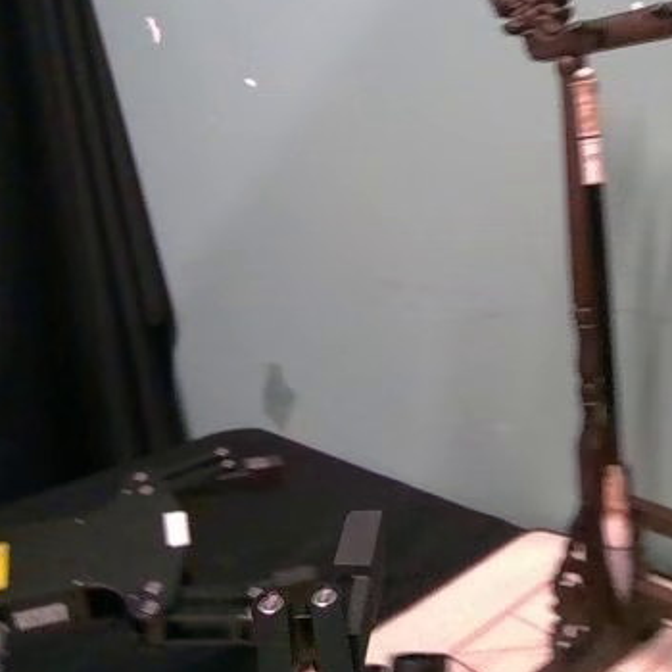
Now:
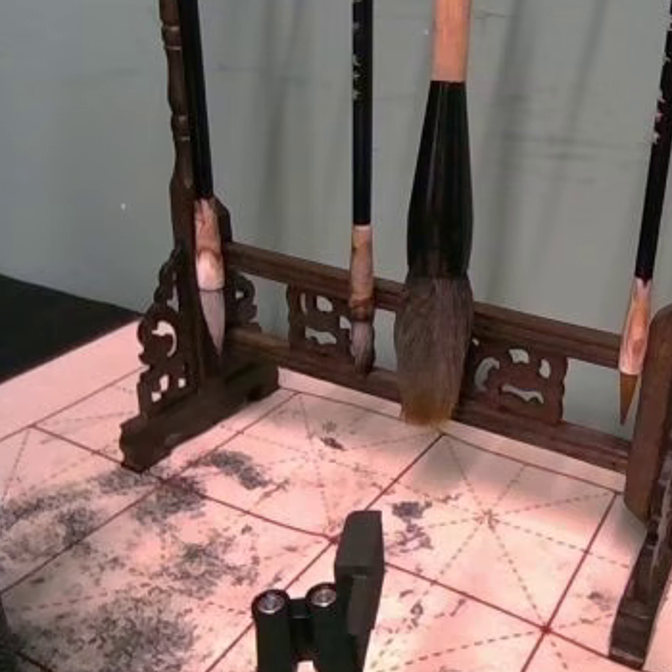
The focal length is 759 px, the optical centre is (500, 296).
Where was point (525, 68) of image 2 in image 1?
out of view
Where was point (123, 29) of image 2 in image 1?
[509, 276]
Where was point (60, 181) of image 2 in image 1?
[450, 403]
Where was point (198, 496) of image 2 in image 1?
out of view
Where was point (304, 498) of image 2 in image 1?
out of view
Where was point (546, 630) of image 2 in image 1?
out of view
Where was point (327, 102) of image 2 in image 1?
out of view
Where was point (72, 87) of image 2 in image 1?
[462, 324]
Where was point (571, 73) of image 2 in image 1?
out of view
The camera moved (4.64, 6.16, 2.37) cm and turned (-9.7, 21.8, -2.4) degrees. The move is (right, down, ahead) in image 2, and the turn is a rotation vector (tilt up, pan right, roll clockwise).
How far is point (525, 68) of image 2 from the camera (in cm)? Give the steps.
In image 1: out of view, so can't triangulate
Estimated depth ~ 38.3 cm
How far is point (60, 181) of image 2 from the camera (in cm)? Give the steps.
In image 1: (450, 403)
Lens distortion: small
With the camera's turn undone = (450, 403) rotated by (9.7, -21.8, 2.4) degrees = (136, 268)
Shift in y = 268 - 181 = 87 px
Pixels from centre = 268 - 296 = -28 px
Depth = (focal length * move down - pixels from centre * move ahead) / shift = (759 * 6.16 - (-28) * 2.37) / 87 = (4675.44 - (-66.36)) / 87 = 4741.8 / 87 = 54.5 cm
